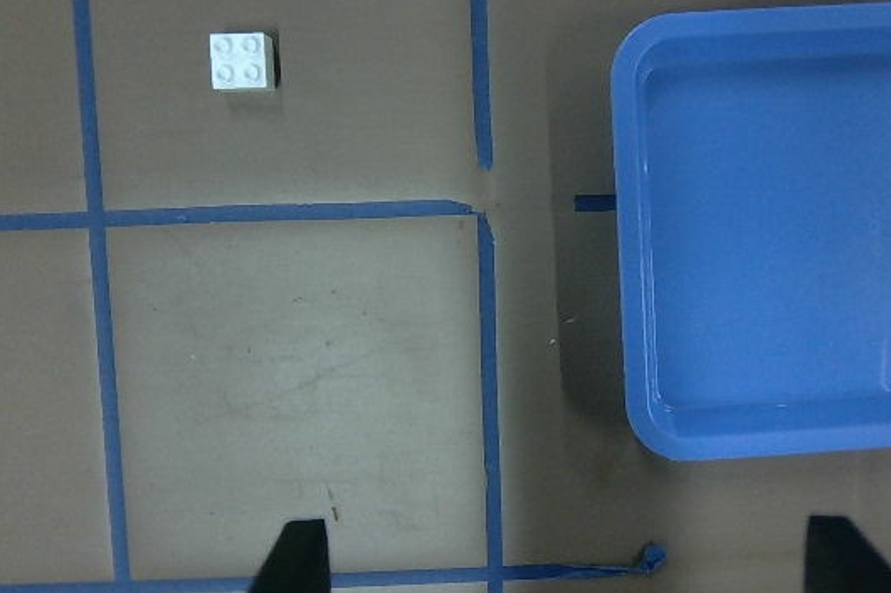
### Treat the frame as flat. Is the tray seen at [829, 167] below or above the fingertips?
above

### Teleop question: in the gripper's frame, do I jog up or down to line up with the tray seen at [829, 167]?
up

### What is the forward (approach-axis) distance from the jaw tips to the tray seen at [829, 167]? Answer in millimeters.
339

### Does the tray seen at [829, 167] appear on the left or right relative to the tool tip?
right

